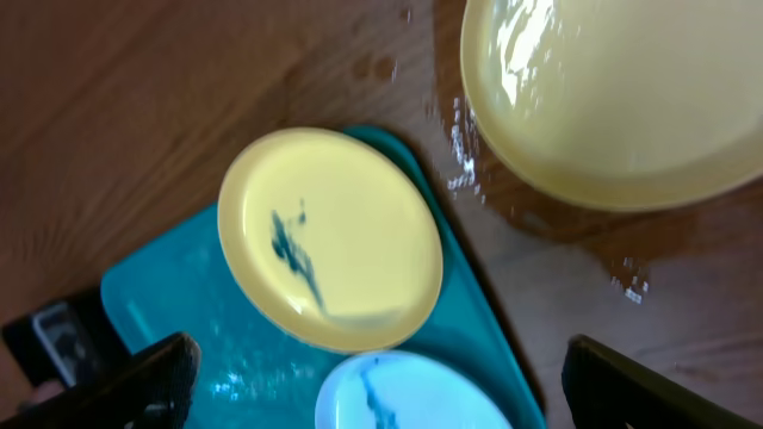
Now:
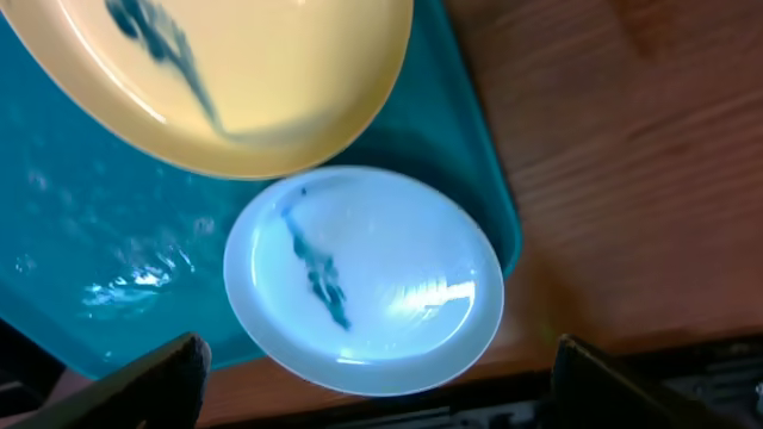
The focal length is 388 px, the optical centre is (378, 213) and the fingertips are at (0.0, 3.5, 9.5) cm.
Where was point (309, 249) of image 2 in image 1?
[378, 404]
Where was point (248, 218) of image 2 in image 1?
[337, 374]
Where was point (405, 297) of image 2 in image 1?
out of view
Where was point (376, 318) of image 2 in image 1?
out of view
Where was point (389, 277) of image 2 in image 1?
out of view
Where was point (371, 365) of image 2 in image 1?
out of view
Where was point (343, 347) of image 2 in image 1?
out of view
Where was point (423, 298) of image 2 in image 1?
out of view
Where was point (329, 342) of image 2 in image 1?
out of view
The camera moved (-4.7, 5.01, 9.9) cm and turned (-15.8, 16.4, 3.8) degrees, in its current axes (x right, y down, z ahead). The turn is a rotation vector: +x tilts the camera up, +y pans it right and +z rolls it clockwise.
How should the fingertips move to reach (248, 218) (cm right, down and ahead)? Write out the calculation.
Same point in image 1: (337, 374)
Lens distortion: small
Without the rotation = (337, 374) rotated by (15.8, -16.4, -3.8) degrees = (233, 271)
Parallax in y = 271 - 218 = 53 px
Pixels from centre = 271 - 213 = 58 px
Depth = (focal length * move down - pixels from centre * move ahead) / parallax = (388 * 5.01 - 58 * 9.9) / 53 = (1943.88 - 574.2) / 53 = 1369.68 / 53 = 25.8 cm
Right of the camera = (x - centre x) * depth / focal length = (248 - 378) * 25.8 / 388 = -8.6 cm
Down from the camera = (y - centre y) * depth / focal length = (218 - 213) * 25.8 / 388 = 0.3 cm
Offset = (right, down, depth) - fingertips = (-8.6, 0.3, 25.8) - (0.0, 3.5, 9.5) = (-8.6, -3.2, 16.3) cm
Between the fingers? no
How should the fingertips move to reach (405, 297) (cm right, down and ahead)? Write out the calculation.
Same point in image 1: out of view, so can't triangulate
Estimated depth: about 27.4 cm
Right of the camera = (x - centre x) * depth / focal length = (405 - 378) * 27.4 / 388 = 1.9 cm
Down from the camera = (y - centre y) * depth / focal length = (297 - 213) * 27.4 / 388 = 5.9 cm
Offset = (right, down, depth) - fingertips = (1.9, 5.9, 27.4) - (0.0, 3.5, 9.5) = (1.9, 2.4, 17.9) cm
Between the fingers? no
